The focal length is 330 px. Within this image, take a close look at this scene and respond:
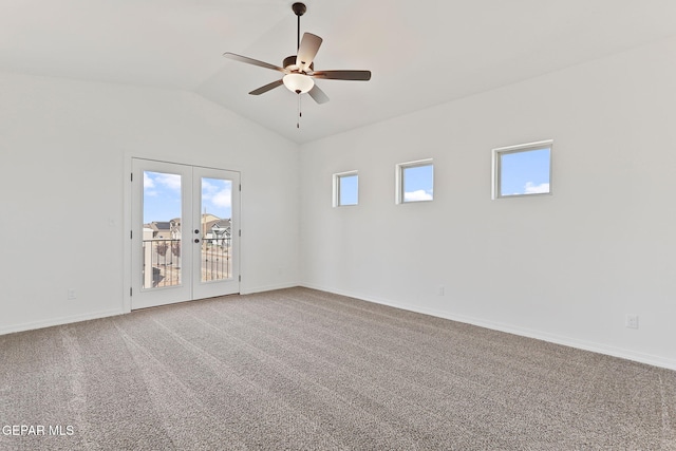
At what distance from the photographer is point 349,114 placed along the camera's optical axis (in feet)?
16.4

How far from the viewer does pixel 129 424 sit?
6.61 ft

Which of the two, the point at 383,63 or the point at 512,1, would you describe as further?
the point at 383,63

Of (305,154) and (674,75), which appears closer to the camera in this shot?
(674,75)

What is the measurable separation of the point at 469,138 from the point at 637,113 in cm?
156

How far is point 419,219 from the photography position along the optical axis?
459 cm

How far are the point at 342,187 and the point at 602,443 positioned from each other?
4.69 m

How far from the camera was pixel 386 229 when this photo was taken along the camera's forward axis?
501 cm

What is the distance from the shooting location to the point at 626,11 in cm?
259

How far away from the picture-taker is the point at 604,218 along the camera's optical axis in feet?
10.3

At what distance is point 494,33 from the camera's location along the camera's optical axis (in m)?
3.00

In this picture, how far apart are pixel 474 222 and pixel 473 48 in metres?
1.94

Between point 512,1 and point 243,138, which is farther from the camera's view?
point 243,138

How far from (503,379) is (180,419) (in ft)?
7.81

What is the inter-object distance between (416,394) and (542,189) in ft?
8.64

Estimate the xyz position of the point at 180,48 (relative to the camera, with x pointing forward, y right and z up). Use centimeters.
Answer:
(360, -174, 196)

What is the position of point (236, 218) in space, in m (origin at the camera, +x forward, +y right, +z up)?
(5.61, -1.75, 0.13)

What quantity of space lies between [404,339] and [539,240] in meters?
1.82

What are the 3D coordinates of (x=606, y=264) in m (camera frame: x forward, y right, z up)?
(3.15, 2.60, -0.38)

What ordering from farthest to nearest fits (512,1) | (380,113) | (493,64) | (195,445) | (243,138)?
(243,138)
(380,113)
(493,64)
(512,1)
(195,445)

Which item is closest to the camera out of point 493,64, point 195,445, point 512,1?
point 195,445

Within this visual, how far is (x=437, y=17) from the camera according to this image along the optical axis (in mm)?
2926

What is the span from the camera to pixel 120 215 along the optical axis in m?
4.46
